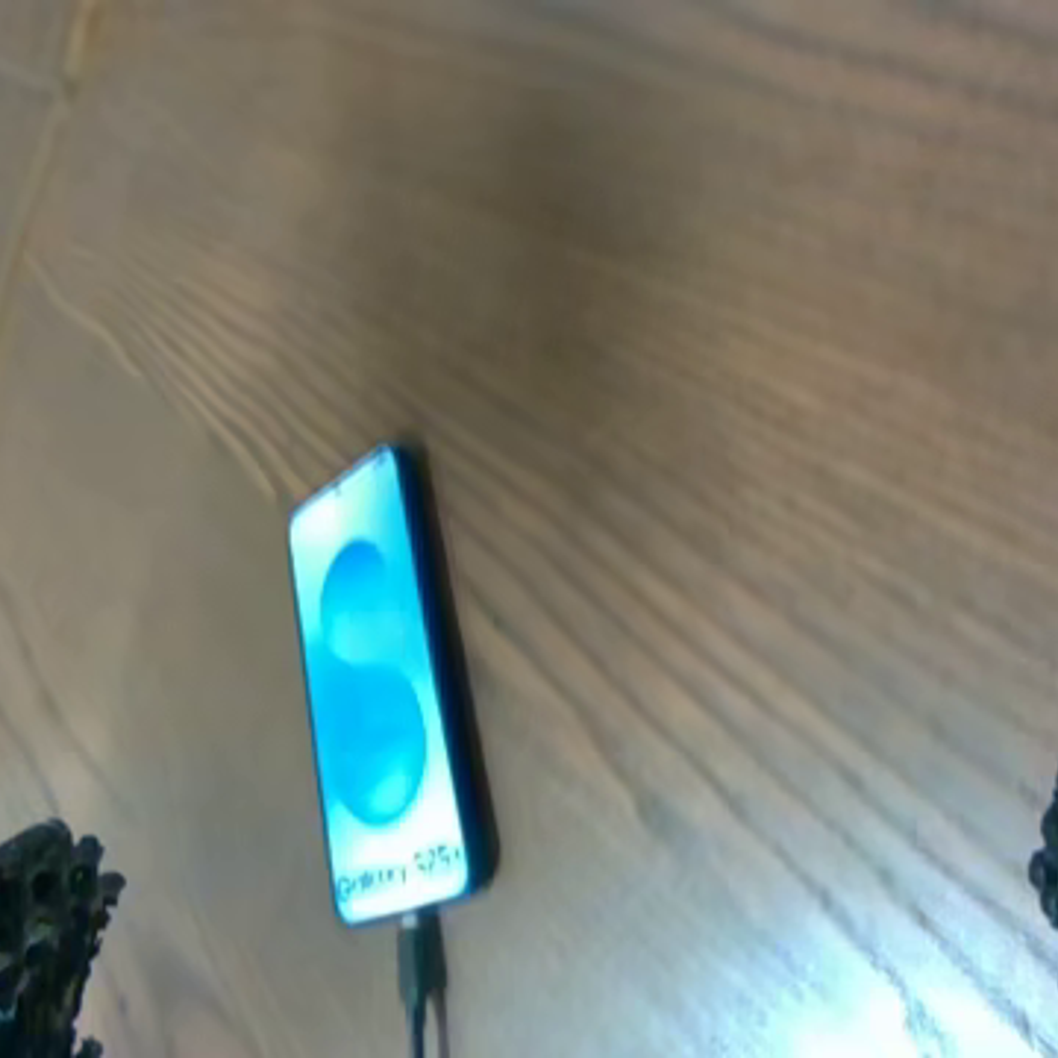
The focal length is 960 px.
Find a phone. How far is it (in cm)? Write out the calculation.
Position in the image: (395, 736)
Opposite edges: (359, 463), (417, 906)
Span in the image = √((417 − 359)² + (906 − 463)²) = 447 px
Actual span ≈ 15.5 cm
Depth = focal length × actual span / span in the image = 960 × 15.5 / 447 = 33.3 cm
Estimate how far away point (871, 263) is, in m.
0.24
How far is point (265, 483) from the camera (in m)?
0.42
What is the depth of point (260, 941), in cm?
37.2
